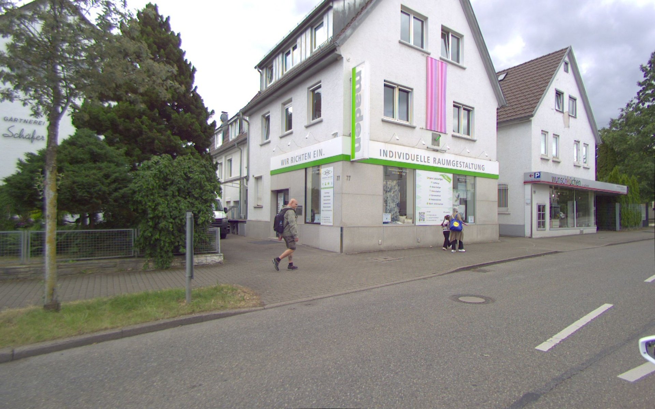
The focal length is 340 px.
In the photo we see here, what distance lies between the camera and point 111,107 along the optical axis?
372 inches

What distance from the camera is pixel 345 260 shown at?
9.65 metres

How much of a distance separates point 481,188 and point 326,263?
1056 centimetres

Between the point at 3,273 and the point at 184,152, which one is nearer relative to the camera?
the point at 3,273

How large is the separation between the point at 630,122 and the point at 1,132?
5056 cm

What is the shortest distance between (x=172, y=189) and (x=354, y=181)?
5.84m

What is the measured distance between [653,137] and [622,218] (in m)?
14.5

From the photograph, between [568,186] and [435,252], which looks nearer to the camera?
[435,252]

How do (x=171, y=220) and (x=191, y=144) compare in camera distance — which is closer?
(x=171, y=220)

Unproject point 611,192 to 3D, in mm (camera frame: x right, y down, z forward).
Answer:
(22382, -1142, 26663)

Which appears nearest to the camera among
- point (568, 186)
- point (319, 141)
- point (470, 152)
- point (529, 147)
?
point (319, 141)

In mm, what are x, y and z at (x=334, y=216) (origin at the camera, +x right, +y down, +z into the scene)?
(155, 317, 11675)

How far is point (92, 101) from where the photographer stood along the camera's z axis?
17.8 feet

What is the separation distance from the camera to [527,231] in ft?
62.2

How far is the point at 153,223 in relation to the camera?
27.2ft

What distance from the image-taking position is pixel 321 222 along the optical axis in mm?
12312

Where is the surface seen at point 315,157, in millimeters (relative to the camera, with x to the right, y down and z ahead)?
(-573, -1790, 12740)

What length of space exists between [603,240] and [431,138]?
36.2 feet

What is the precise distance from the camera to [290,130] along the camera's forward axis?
14.6m

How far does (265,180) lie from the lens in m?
16.7

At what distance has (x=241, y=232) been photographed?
1951 cm

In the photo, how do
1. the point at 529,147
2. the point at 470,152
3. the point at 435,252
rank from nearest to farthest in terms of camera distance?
1. the point at 435,252
2. the point at 470,152
3. the point at 529,147

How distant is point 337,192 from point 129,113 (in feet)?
22.2
